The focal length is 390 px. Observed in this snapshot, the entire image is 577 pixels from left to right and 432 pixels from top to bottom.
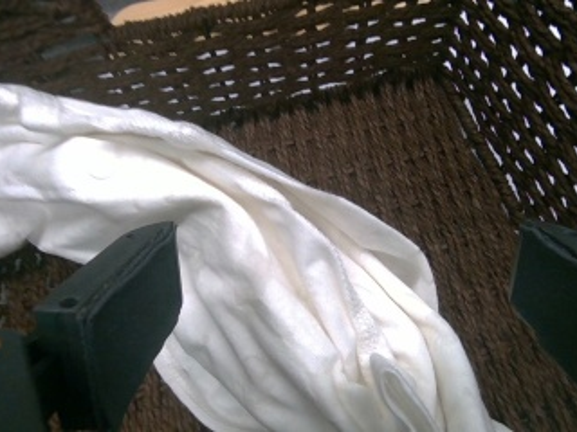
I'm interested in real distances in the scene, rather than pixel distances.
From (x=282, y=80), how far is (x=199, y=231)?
0.110m

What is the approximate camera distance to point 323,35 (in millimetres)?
189

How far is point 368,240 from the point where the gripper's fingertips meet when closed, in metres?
0.024

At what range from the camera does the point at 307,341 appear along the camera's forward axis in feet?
0.360

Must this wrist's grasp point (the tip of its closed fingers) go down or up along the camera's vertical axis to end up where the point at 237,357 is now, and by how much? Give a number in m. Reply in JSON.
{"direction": "down", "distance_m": 0.038}

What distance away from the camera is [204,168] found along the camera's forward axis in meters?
0.132

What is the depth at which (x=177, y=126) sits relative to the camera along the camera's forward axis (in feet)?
0.423

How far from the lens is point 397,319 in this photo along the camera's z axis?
0.121 metres

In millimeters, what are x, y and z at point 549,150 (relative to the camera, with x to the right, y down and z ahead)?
(106, -27, 154)

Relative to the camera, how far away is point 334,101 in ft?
0.726

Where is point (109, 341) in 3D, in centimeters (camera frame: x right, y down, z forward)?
(-2.9, 2.1, 6.5)

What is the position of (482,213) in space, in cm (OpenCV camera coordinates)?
(9.5, -0.1, 18.7)

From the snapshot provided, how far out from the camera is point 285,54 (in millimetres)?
194

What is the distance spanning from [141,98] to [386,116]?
0.129 meters

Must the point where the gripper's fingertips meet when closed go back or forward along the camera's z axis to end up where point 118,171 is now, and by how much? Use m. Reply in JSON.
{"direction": "forward", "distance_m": 0.021}

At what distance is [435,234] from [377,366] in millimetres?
99

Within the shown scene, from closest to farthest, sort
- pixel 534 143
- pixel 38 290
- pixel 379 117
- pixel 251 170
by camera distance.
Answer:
pixel 251 170
pixel 534 143
pixel 38 290
pixel 379 117

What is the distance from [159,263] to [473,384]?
9.5cm

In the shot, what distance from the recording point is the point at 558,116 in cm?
14.5

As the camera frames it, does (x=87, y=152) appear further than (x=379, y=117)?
No

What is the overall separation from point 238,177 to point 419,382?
0.084 m

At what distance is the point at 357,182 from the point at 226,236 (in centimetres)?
9.5

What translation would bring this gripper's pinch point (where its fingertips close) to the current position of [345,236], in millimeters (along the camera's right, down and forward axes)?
(4, 1, 21)

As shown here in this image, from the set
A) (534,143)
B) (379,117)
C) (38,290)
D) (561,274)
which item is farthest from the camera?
(379,117)

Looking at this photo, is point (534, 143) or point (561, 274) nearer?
point (561, 274)

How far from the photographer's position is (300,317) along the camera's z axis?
0.113 meters

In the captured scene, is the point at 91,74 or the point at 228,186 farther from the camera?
the point at 91,74
